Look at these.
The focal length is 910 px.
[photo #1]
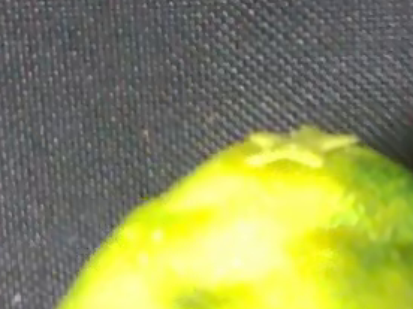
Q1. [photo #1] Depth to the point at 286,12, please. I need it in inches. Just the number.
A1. 7.4

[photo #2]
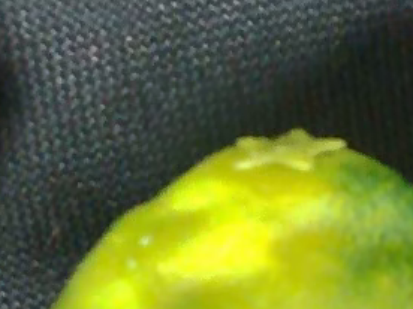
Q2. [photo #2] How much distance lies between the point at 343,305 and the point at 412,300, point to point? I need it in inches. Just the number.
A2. 0.3

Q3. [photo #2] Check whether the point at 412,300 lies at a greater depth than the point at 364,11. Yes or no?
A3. No

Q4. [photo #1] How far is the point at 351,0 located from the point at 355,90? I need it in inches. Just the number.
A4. 0.7

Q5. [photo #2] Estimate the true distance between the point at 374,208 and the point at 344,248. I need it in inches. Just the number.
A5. 0.3

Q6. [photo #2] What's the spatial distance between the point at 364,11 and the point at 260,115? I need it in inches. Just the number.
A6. 0.9

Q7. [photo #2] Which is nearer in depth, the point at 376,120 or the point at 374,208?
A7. point at 374,208

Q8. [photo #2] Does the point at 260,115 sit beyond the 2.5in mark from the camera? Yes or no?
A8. Yes

